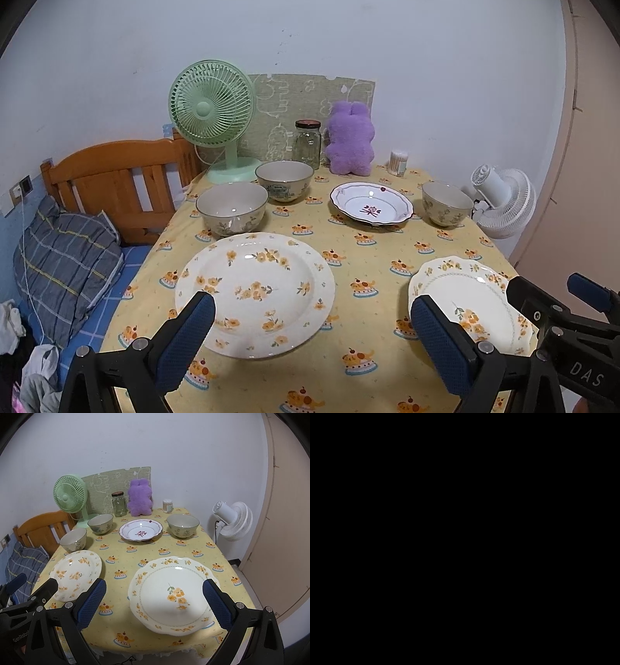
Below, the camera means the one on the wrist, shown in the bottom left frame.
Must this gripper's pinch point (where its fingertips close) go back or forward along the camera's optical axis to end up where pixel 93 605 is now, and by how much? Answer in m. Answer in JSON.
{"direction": "back", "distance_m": 0.050}

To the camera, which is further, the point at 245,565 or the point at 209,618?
the point at 245,565

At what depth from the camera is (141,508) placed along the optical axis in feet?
2.071

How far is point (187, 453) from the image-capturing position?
0.553 meters

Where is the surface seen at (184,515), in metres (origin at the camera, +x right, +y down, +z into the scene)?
(0.130, -0.130, 0.489)

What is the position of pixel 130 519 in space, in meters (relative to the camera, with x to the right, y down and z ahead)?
(-0.129, -0.145, 0.631)

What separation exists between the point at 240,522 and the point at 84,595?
78.1 centimetres

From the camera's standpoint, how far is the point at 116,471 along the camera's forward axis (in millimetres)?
589

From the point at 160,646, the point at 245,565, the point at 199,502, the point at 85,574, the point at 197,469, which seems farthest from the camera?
the point at 245,565

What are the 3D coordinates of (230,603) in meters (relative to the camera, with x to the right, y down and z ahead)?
(0.055, 0.042, 0.065)

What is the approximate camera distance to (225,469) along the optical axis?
60.8 centimetres

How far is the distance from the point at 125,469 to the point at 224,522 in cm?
70.3

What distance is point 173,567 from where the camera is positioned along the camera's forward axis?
325 mm

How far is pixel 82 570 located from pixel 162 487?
0.633 metres

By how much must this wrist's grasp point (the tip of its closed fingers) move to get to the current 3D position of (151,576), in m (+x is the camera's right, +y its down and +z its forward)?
(-0.007, 0.045, 0.175)

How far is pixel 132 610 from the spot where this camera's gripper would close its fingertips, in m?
0.130

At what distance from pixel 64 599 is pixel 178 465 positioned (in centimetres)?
82.6

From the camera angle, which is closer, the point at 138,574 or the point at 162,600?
the point at 162,600

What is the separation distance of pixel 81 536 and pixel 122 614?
361mm

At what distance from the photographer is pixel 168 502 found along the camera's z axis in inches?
25.60

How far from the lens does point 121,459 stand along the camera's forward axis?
0.547 meters

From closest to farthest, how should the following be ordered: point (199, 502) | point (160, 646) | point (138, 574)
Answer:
point (160, 646)
point (138, 574)
point (199, 502)

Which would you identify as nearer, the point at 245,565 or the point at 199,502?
the point at 199,502

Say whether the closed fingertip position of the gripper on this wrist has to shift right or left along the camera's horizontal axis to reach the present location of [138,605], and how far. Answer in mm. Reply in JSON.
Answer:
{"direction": "left", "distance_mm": 35}

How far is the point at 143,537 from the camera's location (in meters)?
0.477

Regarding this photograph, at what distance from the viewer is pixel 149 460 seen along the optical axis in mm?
572

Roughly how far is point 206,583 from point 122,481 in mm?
724
